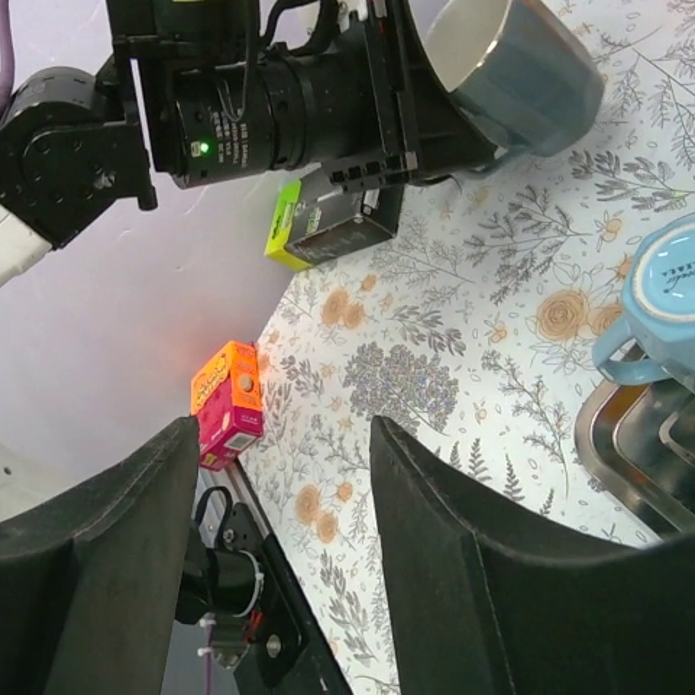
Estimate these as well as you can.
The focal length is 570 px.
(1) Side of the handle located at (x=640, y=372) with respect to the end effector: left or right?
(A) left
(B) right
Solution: (B)
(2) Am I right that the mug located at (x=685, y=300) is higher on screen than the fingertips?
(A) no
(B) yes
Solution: (B)
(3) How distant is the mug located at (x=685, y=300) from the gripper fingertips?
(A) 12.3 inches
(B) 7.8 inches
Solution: (B)
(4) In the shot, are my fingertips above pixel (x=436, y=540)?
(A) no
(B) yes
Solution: (B)
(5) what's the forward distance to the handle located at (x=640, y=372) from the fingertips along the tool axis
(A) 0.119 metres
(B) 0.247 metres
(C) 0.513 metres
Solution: (A)
